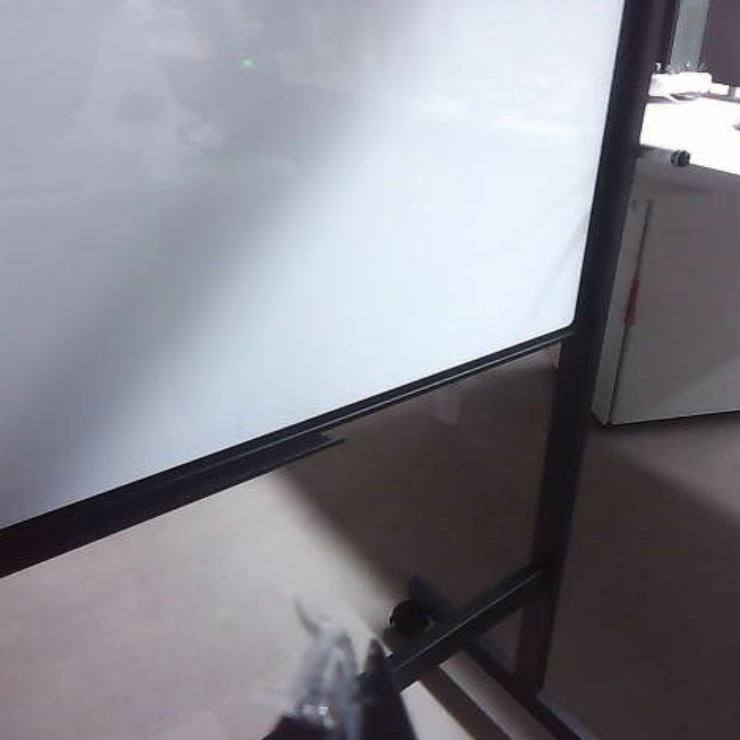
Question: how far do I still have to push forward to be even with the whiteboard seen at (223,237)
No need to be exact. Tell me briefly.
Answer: Close to 37cm.

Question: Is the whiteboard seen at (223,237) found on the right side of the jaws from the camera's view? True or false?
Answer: False

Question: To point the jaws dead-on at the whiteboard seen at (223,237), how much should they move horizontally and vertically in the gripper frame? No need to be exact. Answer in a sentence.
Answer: Go 12cm left and 6cm down.

